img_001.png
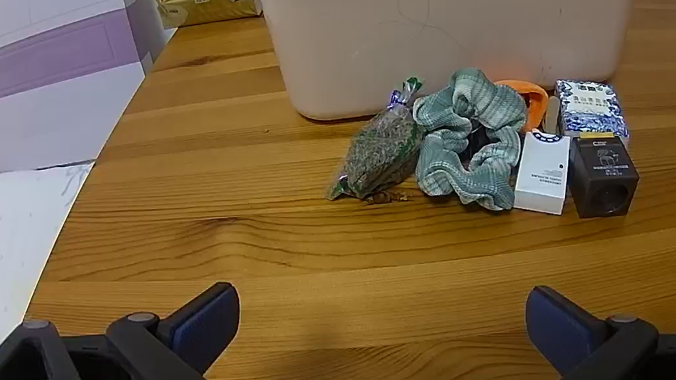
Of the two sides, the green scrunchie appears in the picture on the right.
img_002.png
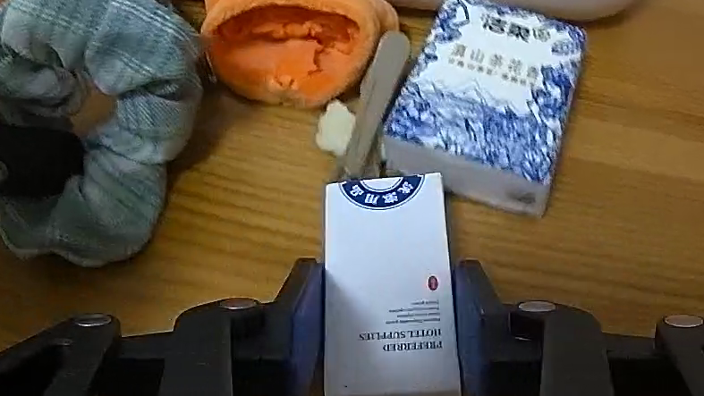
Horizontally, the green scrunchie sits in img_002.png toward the left.
